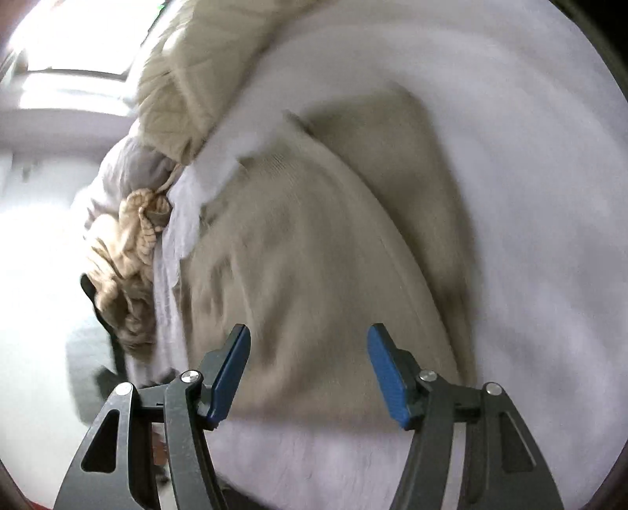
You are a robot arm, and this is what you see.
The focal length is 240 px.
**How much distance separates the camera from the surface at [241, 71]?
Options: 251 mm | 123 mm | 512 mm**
251 mm

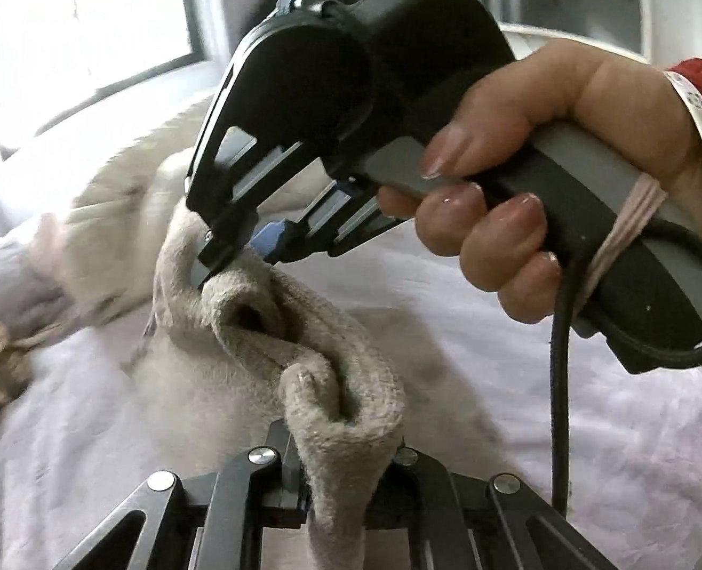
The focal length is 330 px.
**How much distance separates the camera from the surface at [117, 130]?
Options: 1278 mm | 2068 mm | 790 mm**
1278 mm

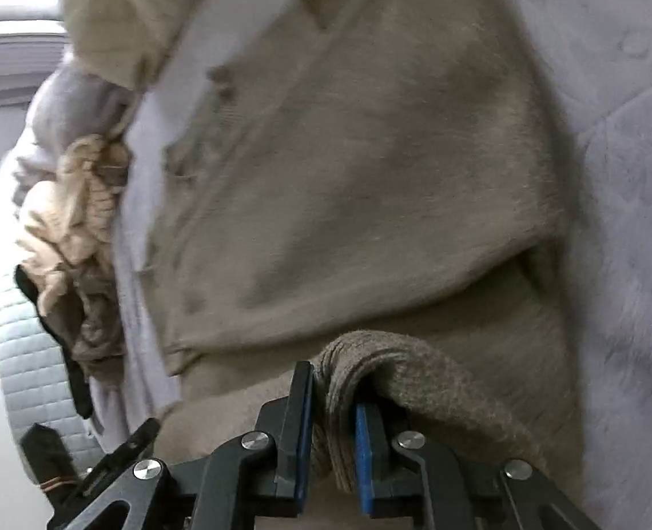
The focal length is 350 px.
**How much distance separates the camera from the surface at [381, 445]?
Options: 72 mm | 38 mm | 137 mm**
72 mm

